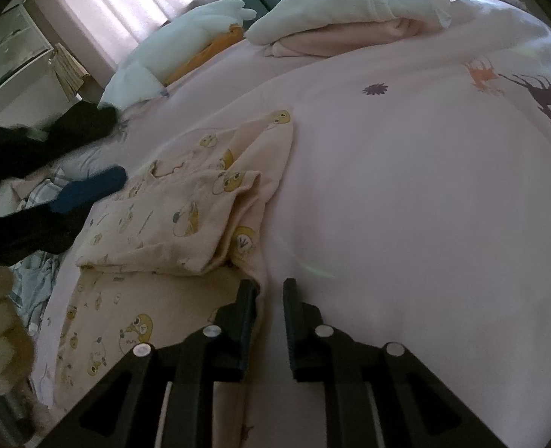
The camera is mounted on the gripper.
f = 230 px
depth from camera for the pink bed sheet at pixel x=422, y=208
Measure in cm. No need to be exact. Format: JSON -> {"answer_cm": 9}
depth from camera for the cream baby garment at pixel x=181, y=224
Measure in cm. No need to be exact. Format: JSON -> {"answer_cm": 17}
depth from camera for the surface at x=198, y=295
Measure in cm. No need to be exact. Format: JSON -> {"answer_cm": 13}
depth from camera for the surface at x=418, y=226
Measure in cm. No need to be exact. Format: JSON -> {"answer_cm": 9}
